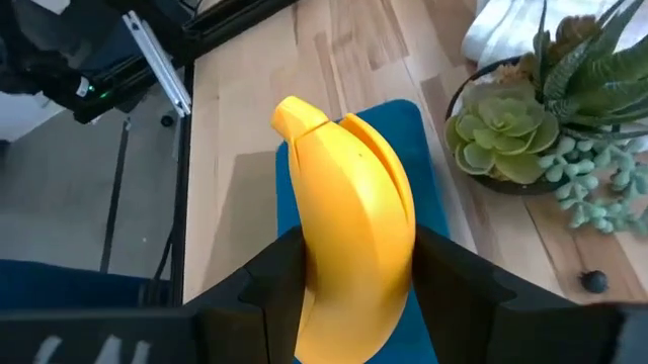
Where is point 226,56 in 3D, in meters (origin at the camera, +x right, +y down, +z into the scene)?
(-0.160, -0.195, 0.498)

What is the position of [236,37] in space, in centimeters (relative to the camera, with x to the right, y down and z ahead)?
(-14.6, -22.5, 50.3)

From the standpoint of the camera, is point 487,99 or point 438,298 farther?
point 487,99

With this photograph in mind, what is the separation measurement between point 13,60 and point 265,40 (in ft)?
1.28

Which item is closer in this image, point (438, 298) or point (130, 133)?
point (438, 298)

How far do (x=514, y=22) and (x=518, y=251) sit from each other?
19.1 centimetres

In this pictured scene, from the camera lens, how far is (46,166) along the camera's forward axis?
2.48 meters

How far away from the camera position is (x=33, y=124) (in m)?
2.81

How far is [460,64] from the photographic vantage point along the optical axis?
12.57 inches

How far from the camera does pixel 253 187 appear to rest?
1.249ft

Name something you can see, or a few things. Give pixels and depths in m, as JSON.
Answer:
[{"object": "potted succulent", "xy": [512, 137], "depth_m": 0.202}, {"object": "yellow banana", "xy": [349, 217], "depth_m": 0.085}]

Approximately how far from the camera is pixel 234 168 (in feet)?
1.33

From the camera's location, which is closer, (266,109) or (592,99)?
(592,99)

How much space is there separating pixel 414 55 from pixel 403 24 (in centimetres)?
4.8

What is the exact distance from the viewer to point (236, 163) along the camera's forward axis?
0.41 m

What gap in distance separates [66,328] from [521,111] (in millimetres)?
229

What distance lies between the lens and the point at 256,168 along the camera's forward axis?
389 mm

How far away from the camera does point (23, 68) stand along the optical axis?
0.50m
